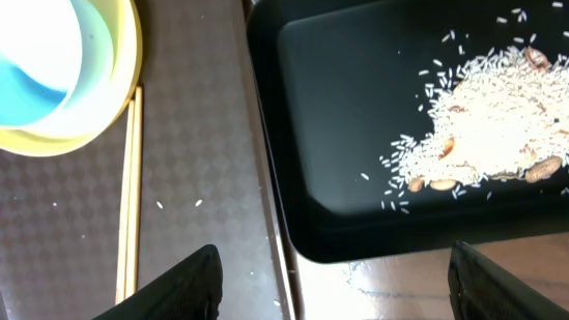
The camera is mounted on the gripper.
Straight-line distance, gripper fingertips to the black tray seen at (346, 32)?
0.198m
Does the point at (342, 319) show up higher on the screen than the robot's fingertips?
no
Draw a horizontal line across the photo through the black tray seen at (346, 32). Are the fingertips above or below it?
below
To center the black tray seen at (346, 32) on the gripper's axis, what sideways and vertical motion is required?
0.012m to the right / 0.047m up
